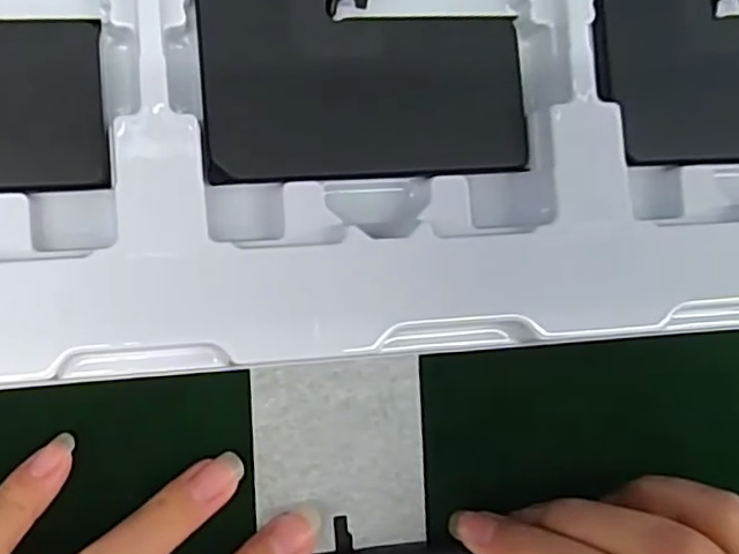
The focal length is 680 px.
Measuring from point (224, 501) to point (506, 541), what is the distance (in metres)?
0.077

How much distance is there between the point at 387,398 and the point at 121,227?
10.1 cm

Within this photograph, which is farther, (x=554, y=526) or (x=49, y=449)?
(x=554, y=526)

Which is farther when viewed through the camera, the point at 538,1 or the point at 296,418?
the point at 296,418

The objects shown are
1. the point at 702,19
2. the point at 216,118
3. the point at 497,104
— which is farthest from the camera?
the point at 702,19

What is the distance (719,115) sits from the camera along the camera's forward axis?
0.635 ft

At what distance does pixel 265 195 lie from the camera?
158 millimetres

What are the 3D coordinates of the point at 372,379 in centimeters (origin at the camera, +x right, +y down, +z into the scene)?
(-0.1, 3.0, 20.5)

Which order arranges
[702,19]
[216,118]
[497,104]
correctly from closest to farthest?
[216,118] < [497,104] < [702,19]

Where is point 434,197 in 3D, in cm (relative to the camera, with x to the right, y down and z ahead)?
(1.4, -1.8, 16.5)

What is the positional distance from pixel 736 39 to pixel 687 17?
15 mm

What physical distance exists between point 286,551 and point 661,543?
9.2 cm

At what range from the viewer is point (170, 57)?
0.492ft

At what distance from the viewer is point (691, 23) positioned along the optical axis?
193 millimetres

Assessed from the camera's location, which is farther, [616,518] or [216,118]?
[616,518]

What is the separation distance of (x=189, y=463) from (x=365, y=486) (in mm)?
53

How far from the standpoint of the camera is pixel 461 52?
0.173m

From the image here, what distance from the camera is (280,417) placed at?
195 mm

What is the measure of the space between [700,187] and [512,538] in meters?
0.102

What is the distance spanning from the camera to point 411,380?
0.683 ft

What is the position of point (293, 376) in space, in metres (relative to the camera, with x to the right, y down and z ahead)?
(-0.023, 0.029, 0.196)

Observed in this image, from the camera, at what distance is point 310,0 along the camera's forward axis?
0.158 m

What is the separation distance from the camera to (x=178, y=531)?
173 mm
